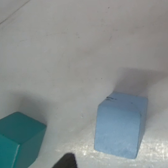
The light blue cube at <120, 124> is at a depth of 5.6 inches.
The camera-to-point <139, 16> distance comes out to 5.9 inches.
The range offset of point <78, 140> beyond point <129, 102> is 1.6 inches.
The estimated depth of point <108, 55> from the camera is 6.6 inches.
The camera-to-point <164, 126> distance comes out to 6.3 inches.
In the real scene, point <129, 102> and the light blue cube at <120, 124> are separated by 0.7 inches, point to point.
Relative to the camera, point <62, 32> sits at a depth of 7.1 inches.
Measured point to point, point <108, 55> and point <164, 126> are 2.6 inches apart.
